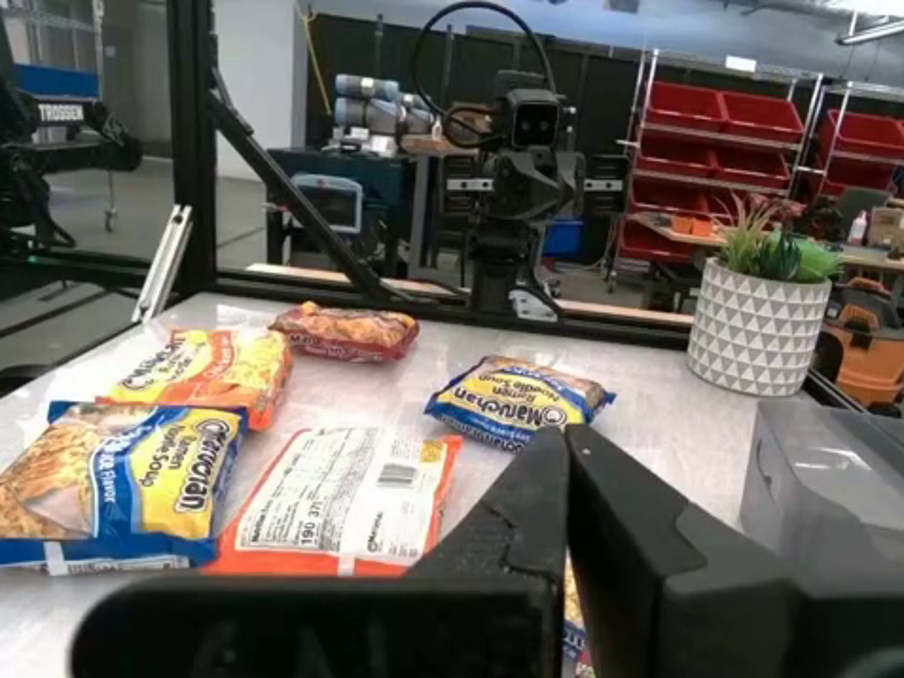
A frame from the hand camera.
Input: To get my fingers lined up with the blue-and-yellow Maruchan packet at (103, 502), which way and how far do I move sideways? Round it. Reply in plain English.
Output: Best guess: 0.21 metres to the left.
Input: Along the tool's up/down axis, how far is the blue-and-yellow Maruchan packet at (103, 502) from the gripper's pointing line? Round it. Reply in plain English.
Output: The blue-and-yellow Maruchan packet at (103, 502) is 0.13 metres down.
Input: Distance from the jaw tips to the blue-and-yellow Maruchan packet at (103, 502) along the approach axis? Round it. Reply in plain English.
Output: 0.16 metres in the pointing direction.
